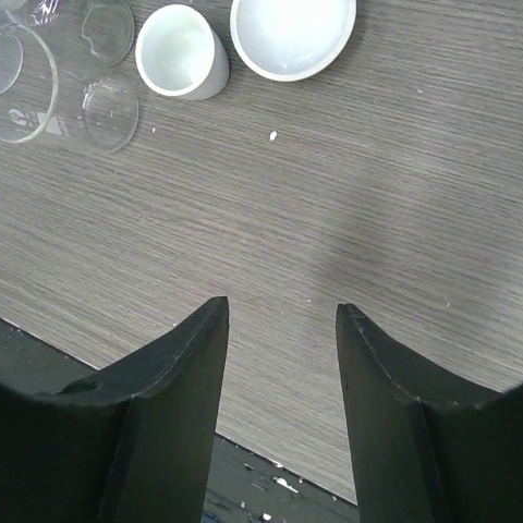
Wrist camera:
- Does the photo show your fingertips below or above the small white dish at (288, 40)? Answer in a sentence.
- In the photo, the fingertips are below the small white dish at (288, 40).
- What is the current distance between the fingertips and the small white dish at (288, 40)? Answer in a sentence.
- The fingertips are 15.5 cm from the small white dish at (288, 40).
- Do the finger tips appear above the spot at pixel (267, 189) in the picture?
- No.
